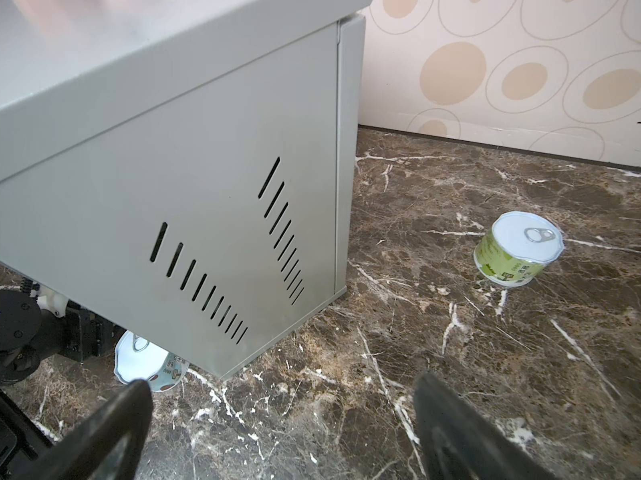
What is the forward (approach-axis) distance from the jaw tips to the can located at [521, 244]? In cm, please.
23.3
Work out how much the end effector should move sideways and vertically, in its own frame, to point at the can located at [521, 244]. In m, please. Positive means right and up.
(0.304, -0.072)
